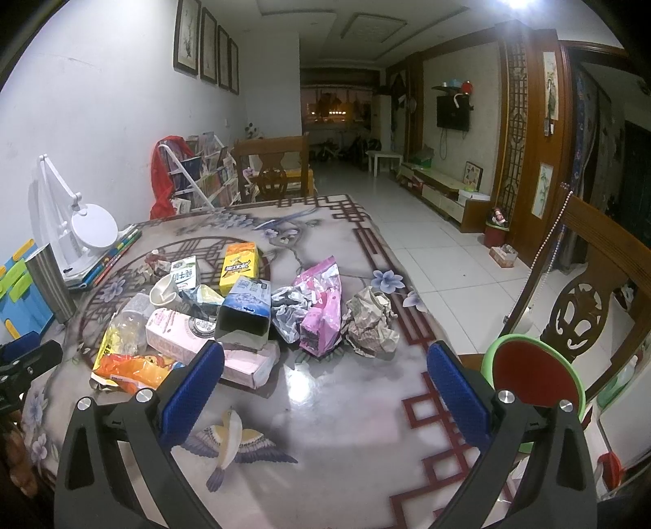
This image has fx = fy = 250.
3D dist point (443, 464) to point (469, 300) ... 157 centimetres.
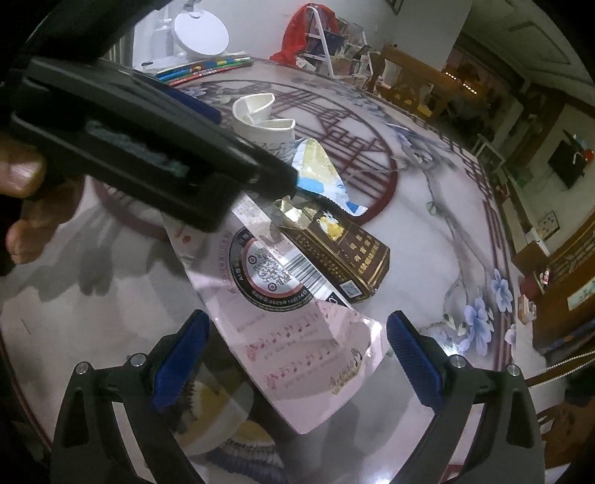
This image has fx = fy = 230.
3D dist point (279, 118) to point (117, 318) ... 31 centimetres.
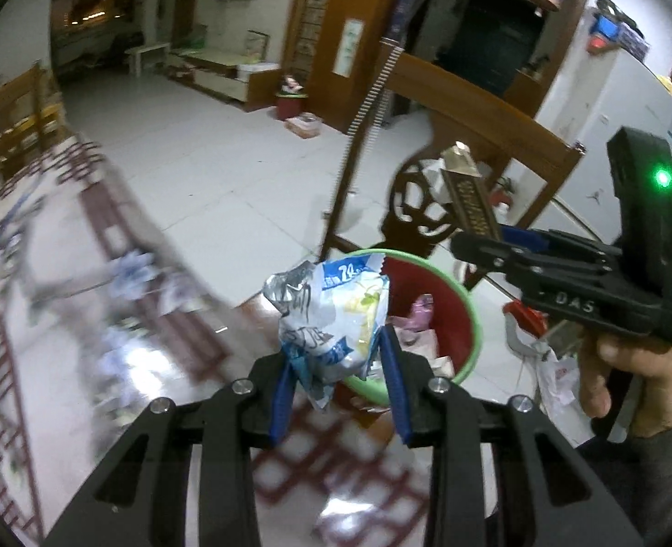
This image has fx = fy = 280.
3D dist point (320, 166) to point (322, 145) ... 30 centimetres.
